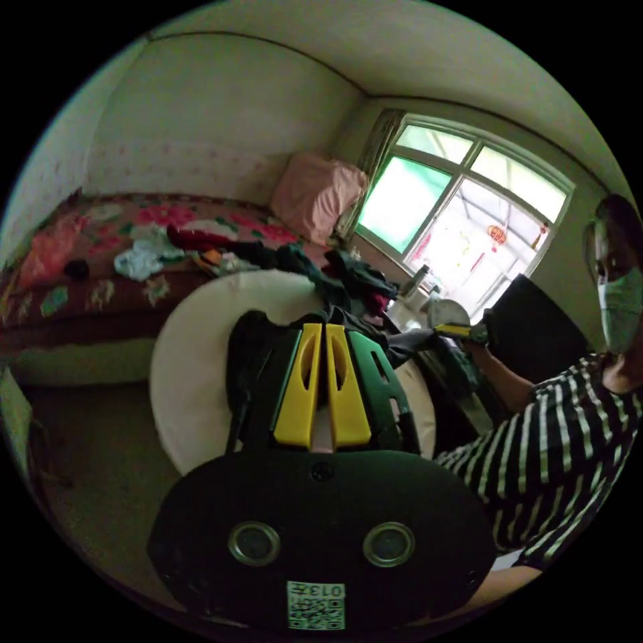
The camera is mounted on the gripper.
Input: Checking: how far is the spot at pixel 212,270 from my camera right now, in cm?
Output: 71.5 centimeters
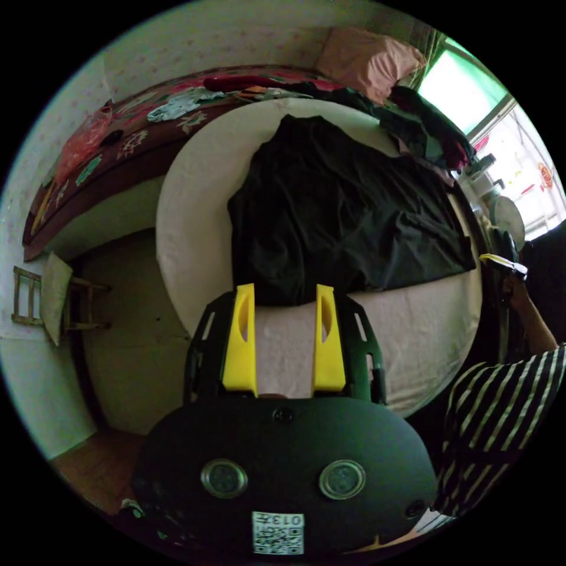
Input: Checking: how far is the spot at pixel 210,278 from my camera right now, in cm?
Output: 21.2 centimeters
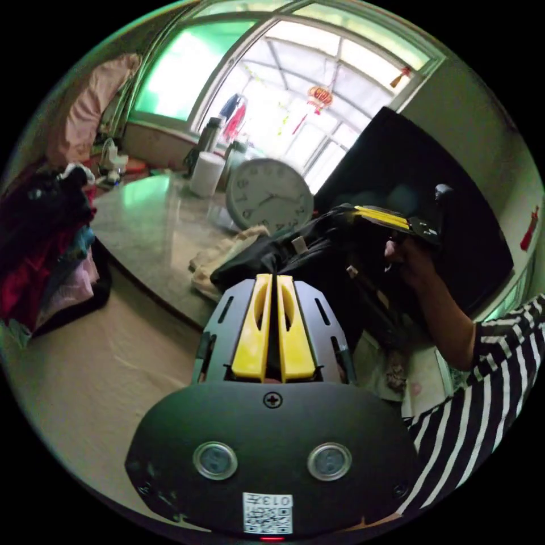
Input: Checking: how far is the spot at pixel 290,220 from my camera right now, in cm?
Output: 50.9 centimeters
